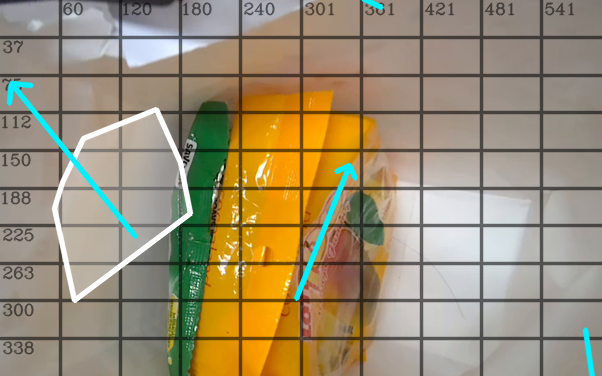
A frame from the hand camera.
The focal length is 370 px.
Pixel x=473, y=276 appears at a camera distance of 27.7 cm.
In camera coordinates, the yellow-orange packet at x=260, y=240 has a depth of 15.6 cm.
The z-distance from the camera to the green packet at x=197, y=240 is 16.1 cm.
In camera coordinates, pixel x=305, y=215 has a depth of 16.3 cm.
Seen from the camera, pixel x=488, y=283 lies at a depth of 27.2 cm.
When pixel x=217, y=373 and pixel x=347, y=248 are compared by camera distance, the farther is pixel x=347, y=248.
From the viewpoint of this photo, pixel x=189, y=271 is 16.0 cm away.
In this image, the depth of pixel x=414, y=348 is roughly 27.2 cm.
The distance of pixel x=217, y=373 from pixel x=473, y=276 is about 19.3 cm.
